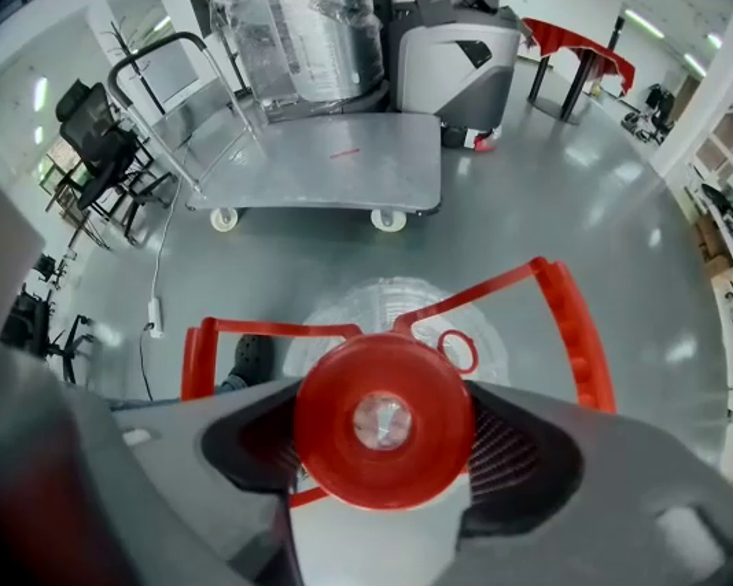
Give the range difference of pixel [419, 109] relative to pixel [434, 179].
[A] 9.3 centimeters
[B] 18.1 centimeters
B
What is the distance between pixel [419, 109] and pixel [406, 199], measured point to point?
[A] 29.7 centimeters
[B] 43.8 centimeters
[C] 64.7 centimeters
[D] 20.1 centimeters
C
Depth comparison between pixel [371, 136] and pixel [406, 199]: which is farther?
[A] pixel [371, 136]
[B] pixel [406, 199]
A
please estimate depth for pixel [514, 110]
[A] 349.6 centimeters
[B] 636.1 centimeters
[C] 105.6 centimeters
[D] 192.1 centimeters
C
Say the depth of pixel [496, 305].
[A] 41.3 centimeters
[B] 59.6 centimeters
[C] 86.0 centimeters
B
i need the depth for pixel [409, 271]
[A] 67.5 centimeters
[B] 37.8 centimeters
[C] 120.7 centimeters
A
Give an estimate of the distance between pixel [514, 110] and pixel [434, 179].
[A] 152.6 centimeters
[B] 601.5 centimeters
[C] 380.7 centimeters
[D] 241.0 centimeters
A
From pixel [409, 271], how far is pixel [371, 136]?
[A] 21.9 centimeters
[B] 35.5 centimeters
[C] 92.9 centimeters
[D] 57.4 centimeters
D
